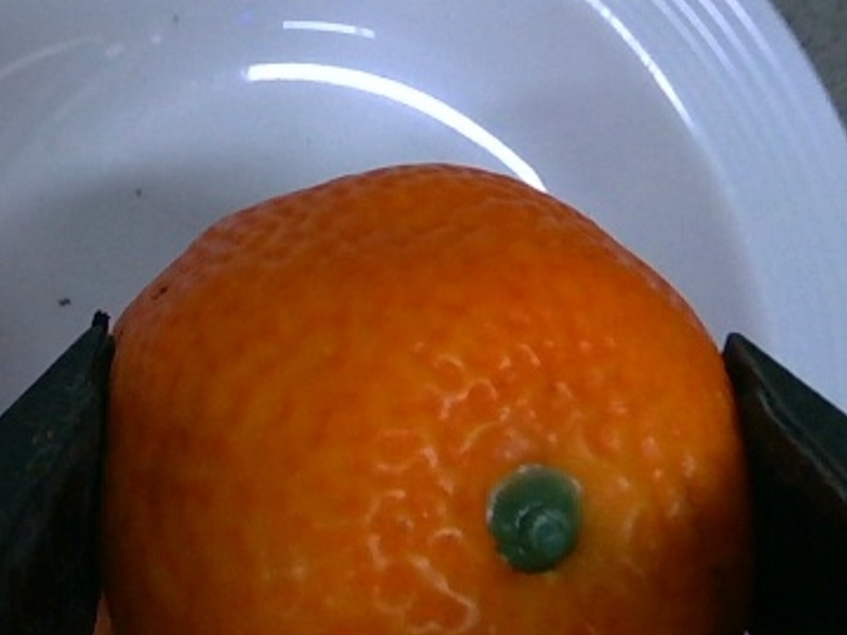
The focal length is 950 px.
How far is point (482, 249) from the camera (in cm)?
8.5
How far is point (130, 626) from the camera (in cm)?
8.1
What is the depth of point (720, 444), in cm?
8.5
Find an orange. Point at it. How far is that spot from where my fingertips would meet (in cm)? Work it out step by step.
Where the fingertips would meet: at (415, 369), depth: about 10.2 cm
Orange: at (381, 348), depth: about 7.8 cm
Ahead = object depth - fingertip depth = 7.8 - 10.2 = -2.4 cm
Right of the fingertips: about -0.5 cm
Down from the fingertips: about -0.6 cm
Distance = sqrt(ahead^2 + right^2 + down^2) = sqrt((-2.4)^2 + (-0.5)^2 + (-0.6)^2) = 2.5 cm
